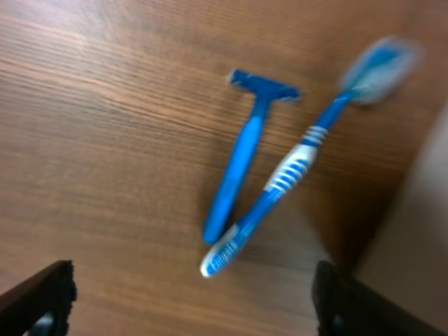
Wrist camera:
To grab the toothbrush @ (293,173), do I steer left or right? Right.
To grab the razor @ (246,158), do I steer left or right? Right.
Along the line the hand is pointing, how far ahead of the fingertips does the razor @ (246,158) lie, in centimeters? 9.7cm.
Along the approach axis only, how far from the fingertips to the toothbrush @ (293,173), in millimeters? 95mm.
